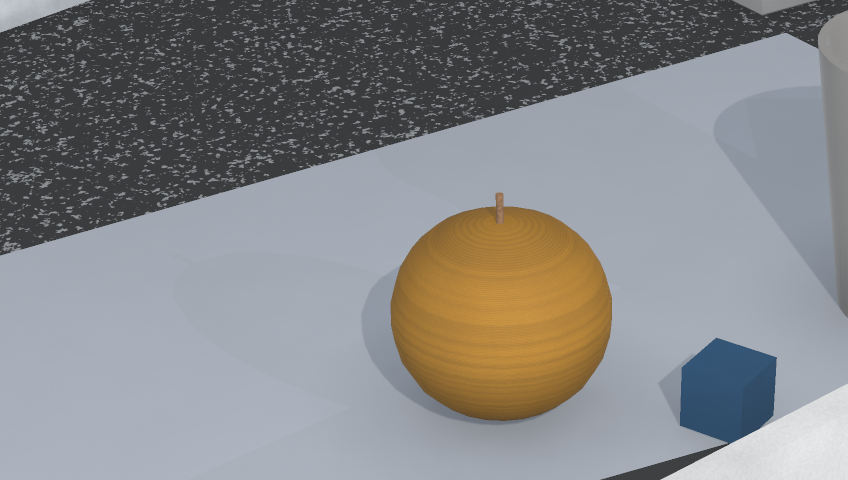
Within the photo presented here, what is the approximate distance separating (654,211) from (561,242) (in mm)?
158

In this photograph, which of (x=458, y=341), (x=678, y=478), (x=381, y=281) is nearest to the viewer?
(x=678, y=478)

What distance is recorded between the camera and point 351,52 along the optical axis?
3.255 m

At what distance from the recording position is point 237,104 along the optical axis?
10.165 ft

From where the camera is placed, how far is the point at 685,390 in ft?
2.242

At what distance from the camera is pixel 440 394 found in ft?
2.225

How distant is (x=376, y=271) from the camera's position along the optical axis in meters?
0.789

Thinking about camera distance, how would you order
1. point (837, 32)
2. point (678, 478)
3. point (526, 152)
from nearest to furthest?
1. point (678, 478)
2. point (837, 32)
3. point (526, 152)

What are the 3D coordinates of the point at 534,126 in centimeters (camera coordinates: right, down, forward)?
(4.7, -4.8, 89.6)

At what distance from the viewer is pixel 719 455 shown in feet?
1.523

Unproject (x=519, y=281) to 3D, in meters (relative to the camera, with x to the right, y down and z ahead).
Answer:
(0.030, 0.013, 0.660)

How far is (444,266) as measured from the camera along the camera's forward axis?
26.28 inches

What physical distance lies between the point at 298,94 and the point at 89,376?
2.409m

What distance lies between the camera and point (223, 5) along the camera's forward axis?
3441 millimetres

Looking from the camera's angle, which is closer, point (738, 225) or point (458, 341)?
point (458, 341)

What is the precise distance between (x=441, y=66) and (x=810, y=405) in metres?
2.735

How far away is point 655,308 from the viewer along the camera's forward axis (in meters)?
0.759

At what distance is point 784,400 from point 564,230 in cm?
9.6

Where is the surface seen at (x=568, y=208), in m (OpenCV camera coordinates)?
(0.057, -0.012, 0.829)

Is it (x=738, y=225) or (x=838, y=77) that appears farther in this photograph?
(x=738, y=225)

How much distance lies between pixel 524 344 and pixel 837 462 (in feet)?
0.618

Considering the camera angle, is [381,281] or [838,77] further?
[381,281]

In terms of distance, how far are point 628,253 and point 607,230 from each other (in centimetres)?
2.0
